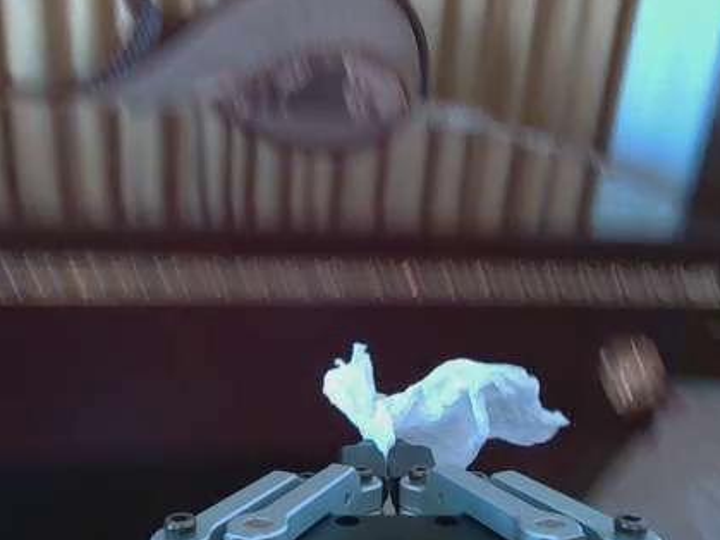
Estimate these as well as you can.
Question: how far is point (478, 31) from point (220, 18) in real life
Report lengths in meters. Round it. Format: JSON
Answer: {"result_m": 1.10}

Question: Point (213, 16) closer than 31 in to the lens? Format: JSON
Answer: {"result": false}

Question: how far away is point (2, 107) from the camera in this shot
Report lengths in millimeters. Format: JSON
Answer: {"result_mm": 1623}

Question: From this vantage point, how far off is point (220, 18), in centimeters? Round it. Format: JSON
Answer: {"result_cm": 181}

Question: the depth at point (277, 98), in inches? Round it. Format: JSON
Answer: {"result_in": 65}

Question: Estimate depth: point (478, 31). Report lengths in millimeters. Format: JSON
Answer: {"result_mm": 2531}

